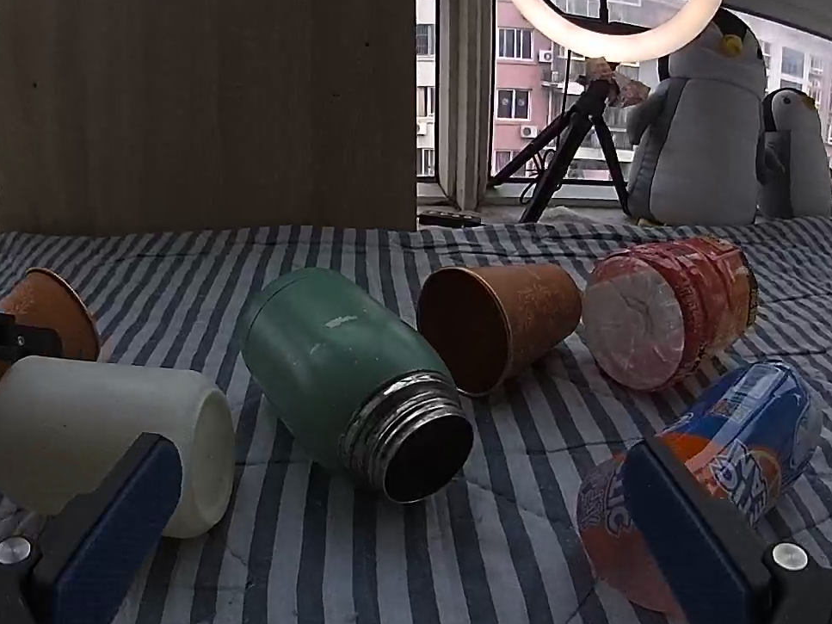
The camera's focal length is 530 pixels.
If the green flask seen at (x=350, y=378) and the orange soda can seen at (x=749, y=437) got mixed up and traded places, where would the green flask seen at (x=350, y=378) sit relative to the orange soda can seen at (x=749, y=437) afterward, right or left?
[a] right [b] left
a
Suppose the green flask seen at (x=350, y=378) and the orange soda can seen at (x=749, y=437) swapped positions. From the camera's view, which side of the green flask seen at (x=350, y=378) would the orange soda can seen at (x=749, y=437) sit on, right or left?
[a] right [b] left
b
